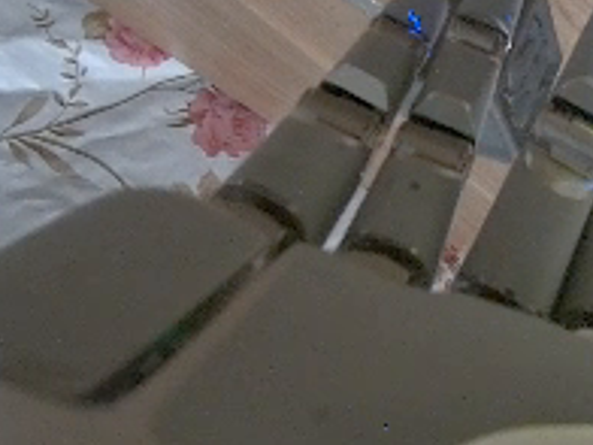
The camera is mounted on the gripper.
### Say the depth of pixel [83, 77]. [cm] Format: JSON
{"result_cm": 54.8}

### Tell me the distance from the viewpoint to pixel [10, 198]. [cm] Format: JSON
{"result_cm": 53.0}

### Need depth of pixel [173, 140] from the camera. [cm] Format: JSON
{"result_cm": 57.1}

